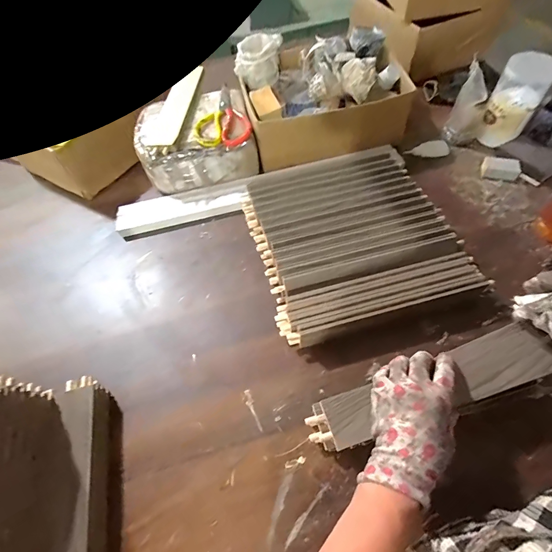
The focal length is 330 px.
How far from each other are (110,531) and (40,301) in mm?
372

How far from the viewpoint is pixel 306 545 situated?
0.385m

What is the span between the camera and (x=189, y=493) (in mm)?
413

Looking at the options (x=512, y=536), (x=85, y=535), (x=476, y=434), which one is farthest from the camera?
(x=476, y=434)

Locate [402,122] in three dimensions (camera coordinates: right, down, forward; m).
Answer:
(0.259, -0.313, 0.676)

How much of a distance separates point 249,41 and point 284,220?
1.258ft

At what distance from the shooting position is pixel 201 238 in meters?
0.631

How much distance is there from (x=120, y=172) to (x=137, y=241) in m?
0.202

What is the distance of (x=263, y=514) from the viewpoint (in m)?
0.402

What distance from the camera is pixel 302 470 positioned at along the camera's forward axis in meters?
0.424

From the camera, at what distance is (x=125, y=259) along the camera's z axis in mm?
597

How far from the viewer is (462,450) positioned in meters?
0.425

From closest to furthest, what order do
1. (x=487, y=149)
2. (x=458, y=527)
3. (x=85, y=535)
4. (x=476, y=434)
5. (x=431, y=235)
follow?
1. (x=458, y=527)
2. (x=85, y=535)
3. (x=476, y=434)
4. (x=431, y=235)
5. (x=487, y=149)

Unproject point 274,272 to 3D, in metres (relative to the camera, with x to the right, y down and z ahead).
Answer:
(-0.002, -0.006, 0.536)

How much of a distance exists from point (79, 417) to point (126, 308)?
0.576 ft

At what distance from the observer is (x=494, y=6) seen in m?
0.667

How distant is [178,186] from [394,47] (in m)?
0.596

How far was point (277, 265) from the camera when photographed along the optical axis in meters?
0.532

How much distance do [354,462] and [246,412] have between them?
0.507 feet

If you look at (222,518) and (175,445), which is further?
(175,445)

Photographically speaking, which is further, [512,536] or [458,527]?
[458,527]

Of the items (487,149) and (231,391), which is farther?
(487,149)

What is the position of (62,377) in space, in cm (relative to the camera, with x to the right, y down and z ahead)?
(-31.8, 15.2, 49.4)
